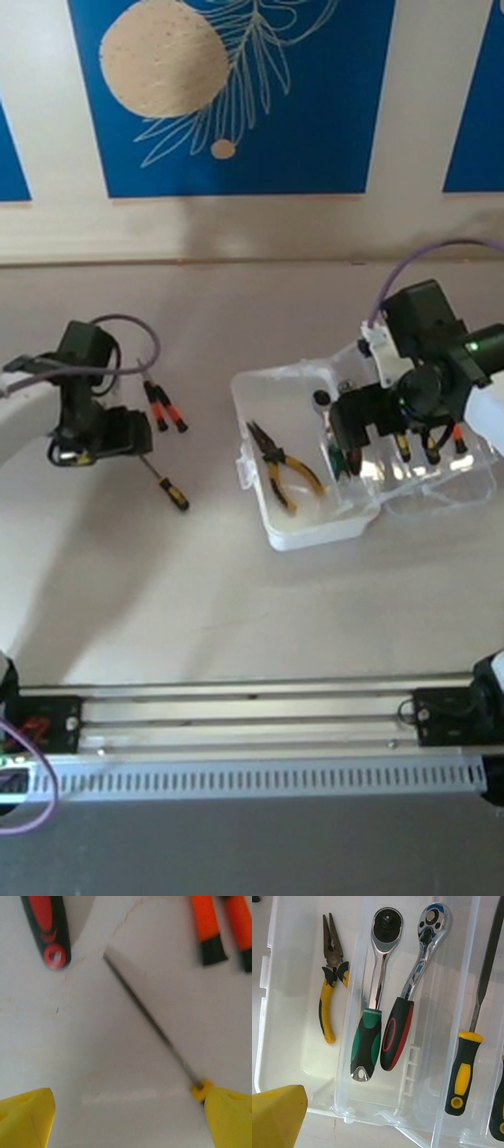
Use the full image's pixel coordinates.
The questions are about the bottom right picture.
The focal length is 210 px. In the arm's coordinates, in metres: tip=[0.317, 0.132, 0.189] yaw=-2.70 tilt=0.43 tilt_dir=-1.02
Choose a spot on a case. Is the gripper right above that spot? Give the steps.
Case: at (296, 1064)
Going straight down, the gripper lands at: (414, 1042)
Gap right in the image ≈ -0.157 m
Gap up in the image ≈ -0.032 m
Image right, in the arm's axes = (cos(yaw), sin(yaw)) = (cos(-2.70), sin(-2.70)) = (-0.904, -0.427)
Image up, in the arm's axes = (-sin(yaw), cos(yaw)) = (0.427, -0.904)
Move = gap right × image right + gap up × image up = -0.157 × (-0.904, -0.427) + (-0.032) × (0.427, -0.904) = (0.128, 0.096) m
Goal = tip + move = (0.317, 0.132) + (0.128, 0.096) = (0.445, 0.228) m
Distance to move = √(0.128² + 0.096²) = 0.160 m
Lined up (within 0.02 m)? 0.160 ≥ 0.02, so no
